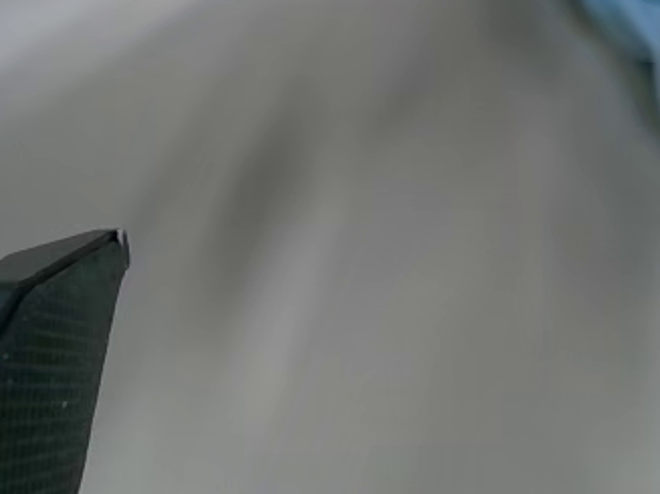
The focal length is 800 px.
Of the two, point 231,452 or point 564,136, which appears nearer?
point 231,452

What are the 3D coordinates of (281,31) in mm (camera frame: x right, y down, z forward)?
(-15, -68, 246)

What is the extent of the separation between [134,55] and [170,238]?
0.075m

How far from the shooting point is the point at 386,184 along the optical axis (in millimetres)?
206

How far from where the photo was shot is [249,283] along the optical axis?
19.2cm

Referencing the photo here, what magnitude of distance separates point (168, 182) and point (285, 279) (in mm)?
45

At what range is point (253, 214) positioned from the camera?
0.204m

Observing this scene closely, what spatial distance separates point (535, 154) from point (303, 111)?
6.5 centimetres

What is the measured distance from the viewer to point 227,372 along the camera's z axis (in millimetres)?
179

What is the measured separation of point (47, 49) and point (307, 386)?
145 mm

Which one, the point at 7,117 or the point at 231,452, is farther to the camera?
the point at 7,117

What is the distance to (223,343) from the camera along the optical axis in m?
0.183

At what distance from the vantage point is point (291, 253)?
0.196 metres

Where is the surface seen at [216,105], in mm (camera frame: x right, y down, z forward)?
(-32, -41, 228)

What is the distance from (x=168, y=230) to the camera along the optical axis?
203mm

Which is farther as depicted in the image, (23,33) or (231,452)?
(23,33)

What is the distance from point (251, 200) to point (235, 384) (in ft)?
0.168

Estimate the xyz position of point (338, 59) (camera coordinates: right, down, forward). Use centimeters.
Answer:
(0.3, -5.6, 23.6)

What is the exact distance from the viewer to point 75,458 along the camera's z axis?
88 millimetres

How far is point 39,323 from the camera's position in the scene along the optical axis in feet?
0.252

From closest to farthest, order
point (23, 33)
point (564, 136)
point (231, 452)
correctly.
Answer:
point (231, 452)
point (564, 136)
point (23, 33)

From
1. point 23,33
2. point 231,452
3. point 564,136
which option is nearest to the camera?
point 231,452
